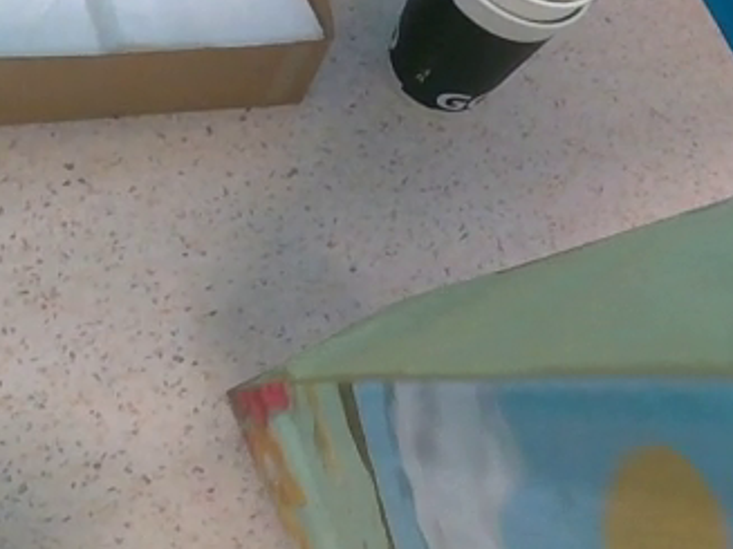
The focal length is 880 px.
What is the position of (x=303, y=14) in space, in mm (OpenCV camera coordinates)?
(-31, -133, 459)

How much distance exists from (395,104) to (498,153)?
0.229 feet

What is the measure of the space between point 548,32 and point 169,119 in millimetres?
198

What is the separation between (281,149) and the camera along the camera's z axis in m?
0.477

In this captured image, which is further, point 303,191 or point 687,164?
point 687,164

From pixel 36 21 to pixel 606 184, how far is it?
1.109 ft

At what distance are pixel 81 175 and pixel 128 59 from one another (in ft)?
0.203

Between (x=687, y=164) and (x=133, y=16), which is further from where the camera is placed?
(x=687, y=164)

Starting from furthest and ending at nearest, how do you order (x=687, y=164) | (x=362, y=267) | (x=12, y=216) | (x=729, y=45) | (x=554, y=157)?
(x=729, y=45) > (x=687, y=164) > (x=554, y=157) > (x=362, y=267) > (x=12, y=216)

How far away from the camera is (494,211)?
51.2cm

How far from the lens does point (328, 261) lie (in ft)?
1.510

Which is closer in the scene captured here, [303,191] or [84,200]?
[84,200]

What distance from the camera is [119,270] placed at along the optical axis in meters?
0.420

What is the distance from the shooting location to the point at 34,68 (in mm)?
392

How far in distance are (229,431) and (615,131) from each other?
1.089 ft

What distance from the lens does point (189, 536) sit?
38.3cm

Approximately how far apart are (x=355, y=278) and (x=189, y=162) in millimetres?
102

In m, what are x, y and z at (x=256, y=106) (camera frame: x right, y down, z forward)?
(-0.057, -0.089, 0.480)

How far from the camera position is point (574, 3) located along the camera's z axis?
0.422 meters

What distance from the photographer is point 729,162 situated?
1.996 feet

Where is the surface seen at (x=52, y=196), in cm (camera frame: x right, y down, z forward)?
(-14.3, -3.6, 42.2)

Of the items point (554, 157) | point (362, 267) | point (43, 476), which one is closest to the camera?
point (43, 476)

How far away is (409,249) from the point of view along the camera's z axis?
480 millimetres
